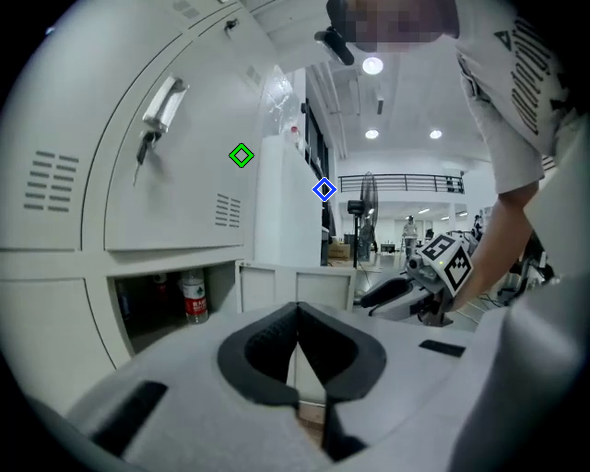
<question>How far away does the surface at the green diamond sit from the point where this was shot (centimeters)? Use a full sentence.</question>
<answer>The range from the camera to the surface at the green diamond is 29.0 centimeters.</answer>
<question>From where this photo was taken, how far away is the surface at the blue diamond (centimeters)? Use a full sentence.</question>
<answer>The range from the camera to the surface at the blue diamond is 457.9 centimeters.</answer>
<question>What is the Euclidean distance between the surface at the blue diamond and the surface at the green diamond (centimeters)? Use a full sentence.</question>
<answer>Between the surface at the blue diamond and the surface at the green diamond, the distance is 465.3 centimeters.</answer>
